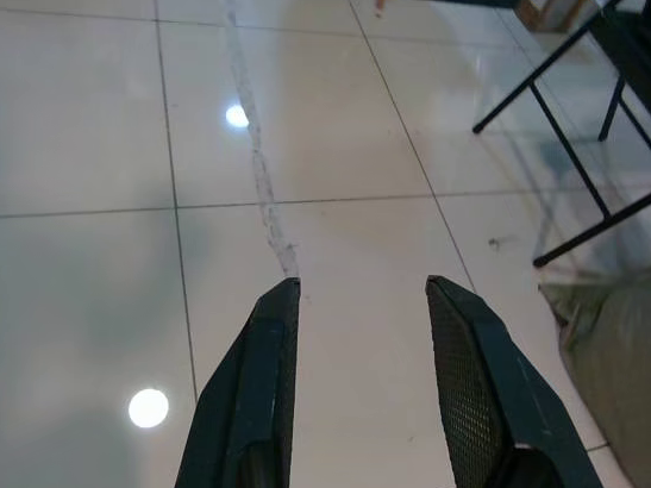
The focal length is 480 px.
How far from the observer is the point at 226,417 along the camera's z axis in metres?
0.069

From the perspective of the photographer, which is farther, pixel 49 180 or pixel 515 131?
pixel 515 131

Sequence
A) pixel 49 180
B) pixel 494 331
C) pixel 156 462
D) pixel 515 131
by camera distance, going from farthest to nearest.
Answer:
pixel 515 131 → pixel 49 180 → pixel 156 462 → pixel 494 331

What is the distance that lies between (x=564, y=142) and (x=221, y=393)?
1113 mm

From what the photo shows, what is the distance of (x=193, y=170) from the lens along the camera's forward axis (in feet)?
3.105

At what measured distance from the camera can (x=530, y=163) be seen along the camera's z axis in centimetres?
121.6

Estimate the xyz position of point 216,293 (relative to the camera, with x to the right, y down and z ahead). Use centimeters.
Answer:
(-18.8, 8.4, 83.0)

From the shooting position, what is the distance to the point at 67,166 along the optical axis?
2.895ft

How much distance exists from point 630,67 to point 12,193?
1.141 m

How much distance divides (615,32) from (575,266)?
18.64 inches

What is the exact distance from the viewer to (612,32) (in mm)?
931

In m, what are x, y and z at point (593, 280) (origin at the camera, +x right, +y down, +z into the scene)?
(0.580, 0.078, 1.065)

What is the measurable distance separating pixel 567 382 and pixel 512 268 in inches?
9.42

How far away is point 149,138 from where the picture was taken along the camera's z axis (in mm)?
958

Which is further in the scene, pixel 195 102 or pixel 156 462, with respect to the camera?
pixel 195 102

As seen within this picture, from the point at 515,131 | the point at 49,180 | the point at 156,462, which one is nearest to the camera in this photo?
the point at 156,462

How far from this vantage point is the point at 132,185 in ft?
2.938

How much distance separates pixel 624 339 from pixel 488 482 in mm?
926

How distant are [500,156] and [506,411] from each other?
1.226m

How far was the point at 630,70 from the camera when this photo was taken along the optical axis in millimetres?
896

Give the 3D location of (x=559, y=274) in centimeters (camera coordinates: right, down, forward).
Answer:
(50.0, 6.4, 104.7)

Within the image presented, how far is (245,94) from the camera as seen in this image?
3.573 ft
